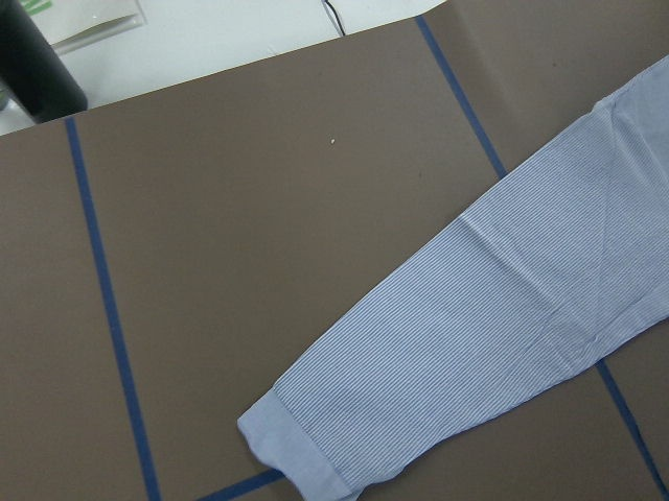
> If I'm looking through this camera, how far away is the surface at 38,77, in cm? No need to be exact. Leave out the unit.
53
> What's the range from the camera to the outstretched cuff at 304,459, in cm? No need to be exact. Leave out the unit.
40
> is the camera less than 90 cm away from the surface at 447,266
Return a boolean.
true
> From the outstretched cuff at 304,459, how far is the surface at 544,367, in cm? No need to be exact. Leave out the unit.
23
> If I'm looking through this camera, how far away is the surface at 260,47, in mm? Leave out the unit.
660
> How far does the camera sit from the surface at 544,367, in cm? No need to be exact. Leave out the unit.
44
